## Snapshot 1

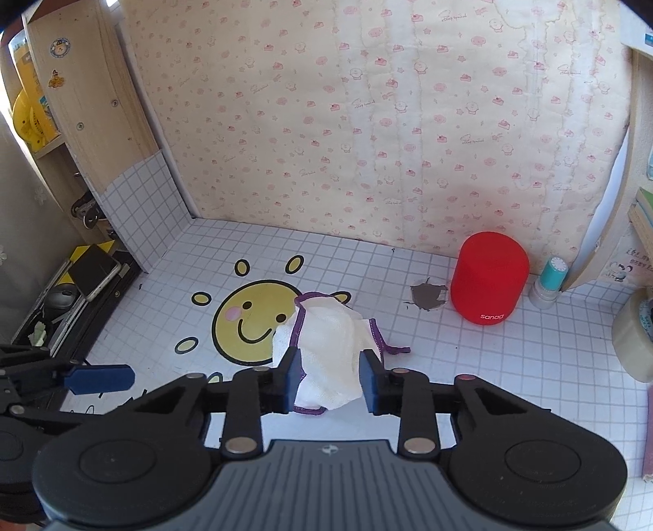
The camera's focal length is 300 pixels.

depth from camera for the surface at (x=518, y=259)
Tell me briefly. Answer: About 254 millimeters.
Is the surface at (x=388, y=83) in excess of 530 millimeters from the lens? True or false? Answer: False.
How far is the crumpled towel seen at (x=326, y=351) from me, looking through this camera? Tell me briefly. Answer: 231 millimeters or so.
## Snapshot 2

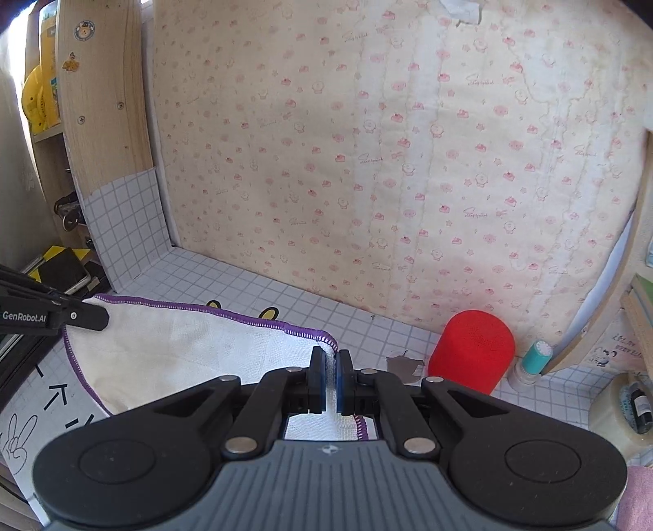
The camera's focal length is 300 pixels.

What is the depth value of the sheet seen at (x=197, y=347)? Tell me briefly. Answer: 158 millimeters, roughly.
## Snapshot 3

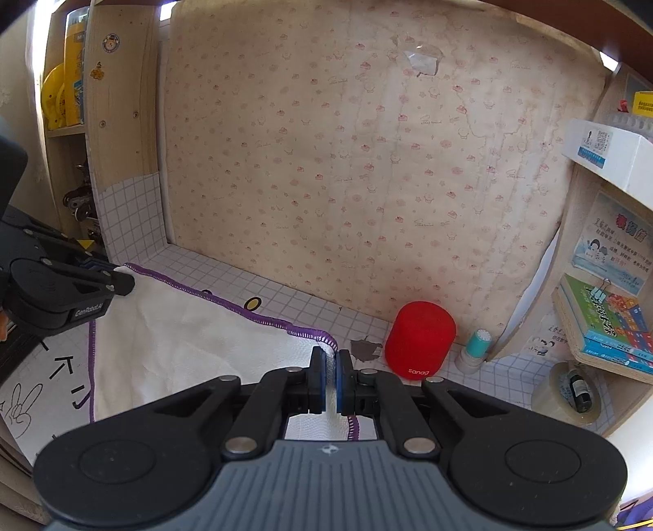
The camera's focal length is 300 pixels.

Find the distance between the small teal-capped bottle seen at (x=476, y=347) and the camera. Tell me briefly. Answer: Roughly 354 millimeters from the viewpoint.
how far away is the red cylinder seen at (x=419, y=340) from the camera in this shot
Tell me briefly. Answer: Roughly 323 millimeters from the viewpoint.
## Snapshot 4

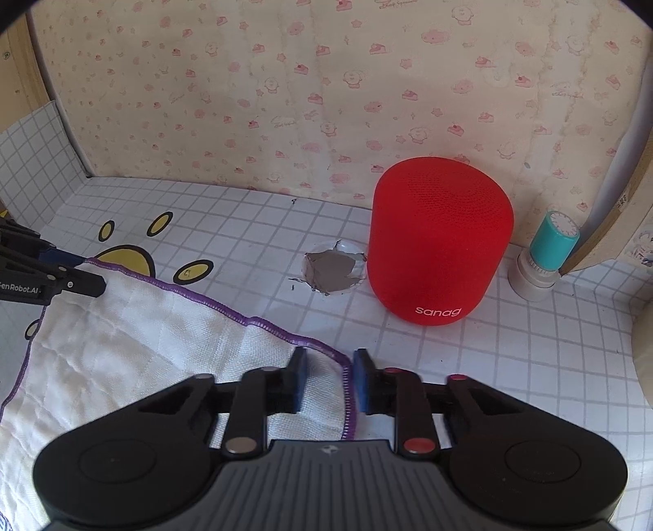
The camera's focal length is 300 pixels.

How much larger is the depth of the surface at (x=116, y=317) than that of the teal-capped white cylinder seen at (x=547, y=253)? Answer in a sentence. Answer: That's about 35 millimeters.
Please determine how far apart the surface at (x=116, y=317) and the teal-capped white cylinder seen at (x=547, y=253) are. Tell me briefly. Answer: Around 304 millimeters.
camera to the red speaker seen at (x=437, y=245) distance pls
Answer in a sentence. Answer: Its depth is about 127 millimeters.
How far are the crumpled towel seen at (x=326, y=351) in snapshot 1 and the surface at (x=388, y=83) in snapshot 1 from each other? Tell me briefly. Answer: ~241 millimeters
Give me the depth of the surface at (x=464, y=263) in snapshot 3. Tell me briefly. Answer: Roughly 348 millimeters from the viewpoint.
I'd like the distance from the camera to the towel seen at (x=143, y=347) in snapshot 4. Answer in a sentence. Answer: I'd estimate 177 millimeters.
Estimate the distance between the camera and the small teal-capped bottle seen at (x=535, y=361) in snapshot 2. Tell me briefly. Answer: Around 262 millimeters.
